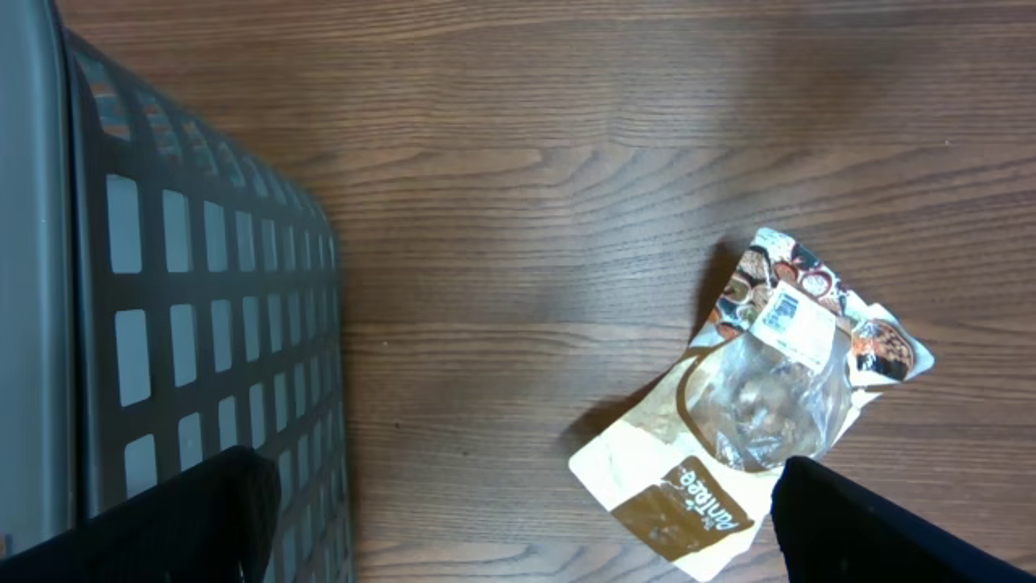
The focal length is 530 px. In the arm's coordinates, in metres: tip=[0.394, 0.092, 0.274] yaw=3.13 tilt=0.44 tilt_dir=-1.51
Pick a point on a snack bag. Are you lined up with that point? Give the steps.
Snack bag: at (764, 394)
Where the gripper would land: (531, 332)
Error right in the image ≈ 0.153 m
Error up in the image ≈ -0.035 m
Image right, in the arm's axes = (cos(yaw), sin(yaw)) = (cos(3.13), sin(3.13)) = (-1.000, 0.012)
Image up, in the arm's axes = (-sin(yaw), cos(yaw)) = (-0.012, -1.000)
Move = error right × image right + error up × image up = 0.153 × (-1.000, 0.012) + (-0.035) × (-0.012, -1.000) = (-0.153, 0.037) m
Target = tip + move = (0.394, 0.092) + (-0.153, 0.037) = (0.241, 0.129) m
Distance to move = √((-0.153)² + 0.037²) = 0.157 m
Lined up (within 0.02 m)? 0.157 ≥ 0.02, so no
